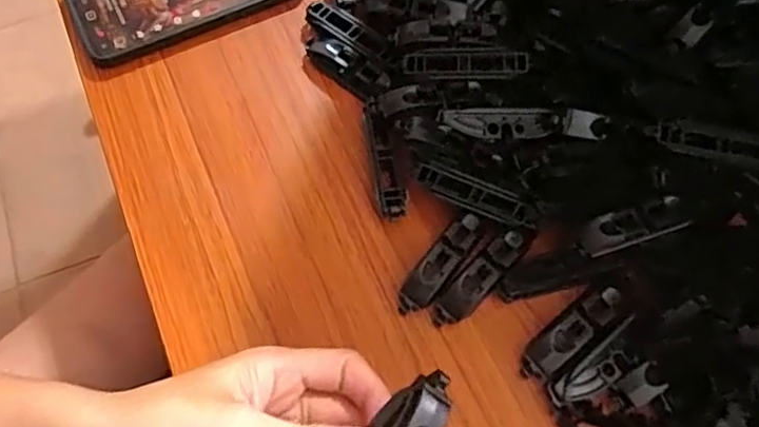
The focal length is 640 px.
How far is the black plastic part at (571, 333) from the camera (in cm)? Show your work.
Edge pixels: (524, 375), (618, 289)
Real size ~ 6.8 cm
Size in pixels = sqrt((618 - 524)**2 + (375 - 289)**2) = 127 px
Distance = focal length * real size / size in pixels = 640 * 6.8 / 127 = 34.3 cm
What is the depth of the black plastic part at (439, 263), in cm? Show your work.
Edge pixels: (477, 216), (399, 313)
Real size ~ 6.9 cm
Size in pixels = sqrt((477 - 399)**2 + (313 - 216)**2) = 124 px
Distance = focal length * real size / size in pixels = 640 * 6.9 / 124 = 35.6 cm
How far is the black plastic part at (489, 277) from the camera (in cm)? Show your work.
Edge pixels: (523, 229), (436, 325)
Real size ~ 7.2 cm
Size in pixels = sqrt((523 - 436)**2 + (325 - 229)**2) = 130 px
Distance = focal length * real size / size in pixels = 640 * 7.2 / 130 = 35.4 cm
